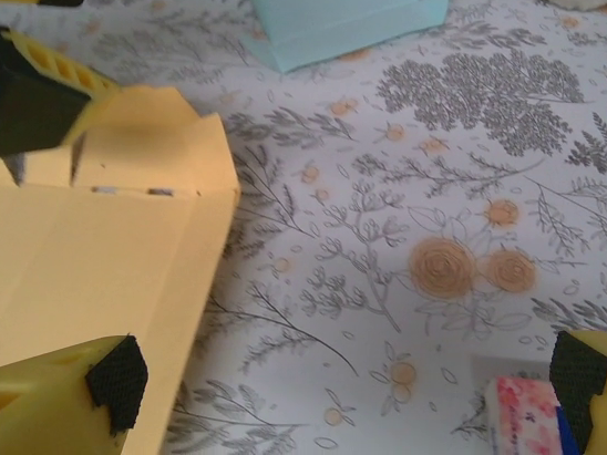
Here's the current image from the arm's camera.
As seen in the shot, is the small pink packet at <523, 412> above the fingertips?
no
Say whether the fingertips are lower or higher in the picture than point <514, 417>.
higher
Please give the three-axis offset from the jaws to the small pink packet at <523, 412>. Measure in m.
right by 0.082 metres; down by 0.104 metres; forward by 0.065 metres
